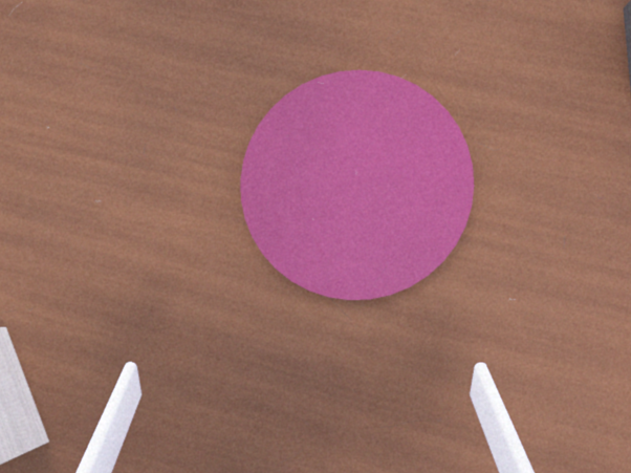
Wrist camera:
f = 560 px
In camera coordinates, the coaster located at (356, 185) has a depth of 0.218 m.
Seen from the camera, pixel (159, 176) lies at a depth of 0.231 m.
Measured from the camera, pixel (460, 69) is 0.222 m away.
